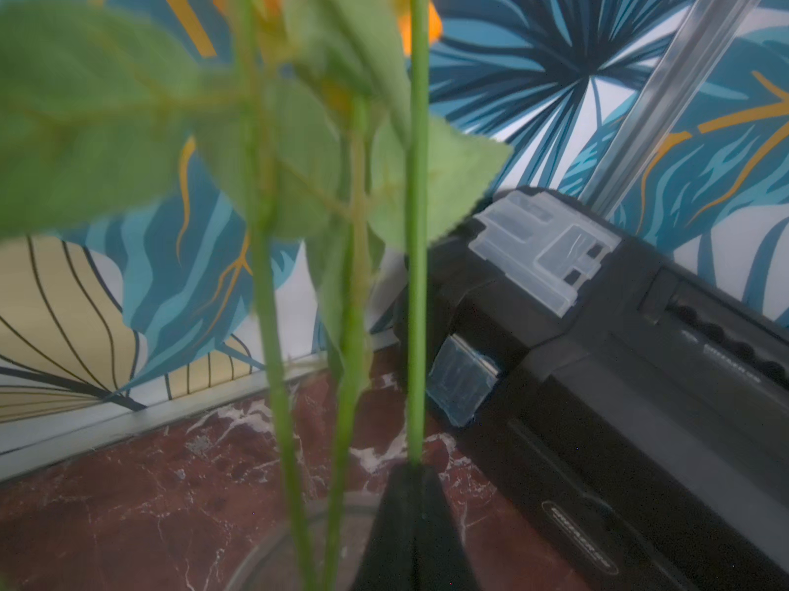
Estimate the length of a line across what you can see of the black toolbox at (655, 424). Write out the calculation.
Physical size: about 23.9 cm
Edges: (572, 564), (731, 298)
Apparent size = sqrt((731 - 572)^2 + (564 - 298)^2) = 310 px
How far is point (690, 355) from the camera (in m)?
0.219
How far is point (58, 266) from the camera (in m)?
0.210
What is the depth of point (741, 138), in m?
0.316
